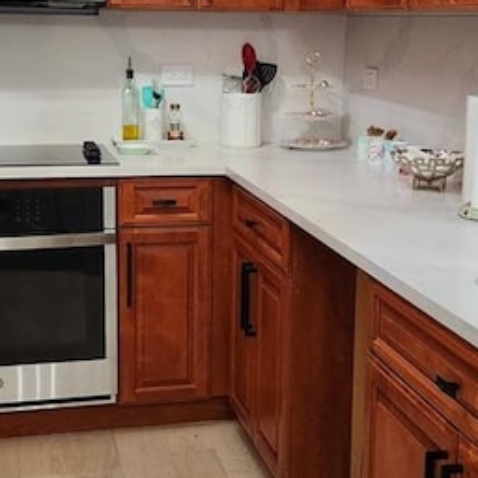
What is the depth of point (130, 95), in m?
3.59
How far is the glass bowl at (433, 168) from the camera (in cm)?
261.5
